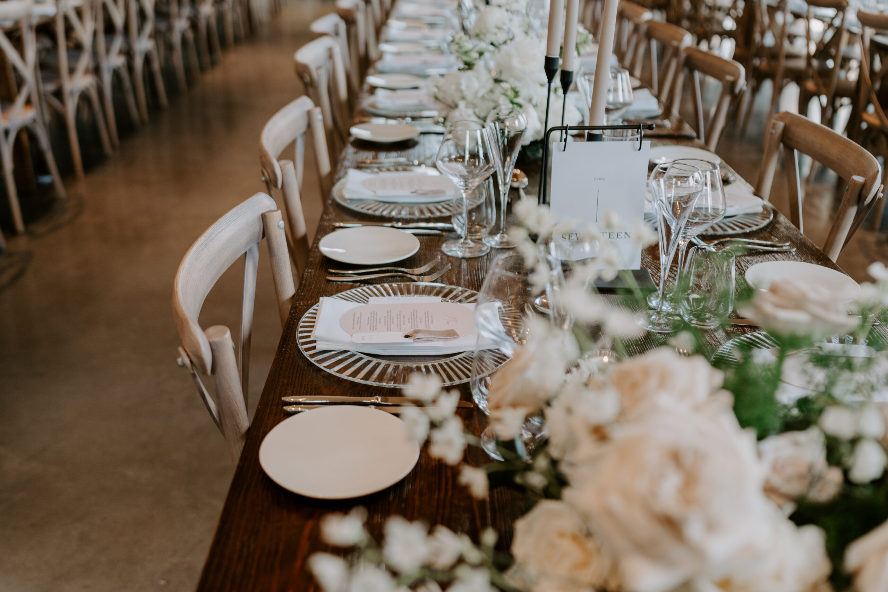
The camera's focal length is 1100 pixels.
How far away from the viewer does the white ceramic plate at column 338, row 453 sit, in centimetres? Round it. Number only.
133

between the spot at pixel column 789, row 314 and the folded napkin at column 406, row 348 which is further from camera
folded napkin at column 406, row 348

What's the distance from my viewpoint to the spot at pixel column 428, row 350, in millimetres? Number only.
1531

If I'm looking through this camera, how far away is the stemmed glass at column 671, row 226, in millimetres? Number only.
1640

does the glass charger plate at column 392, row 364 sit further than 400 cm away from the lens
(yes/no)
No.

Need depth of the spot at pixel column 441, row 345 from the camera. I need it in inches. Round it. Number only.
61

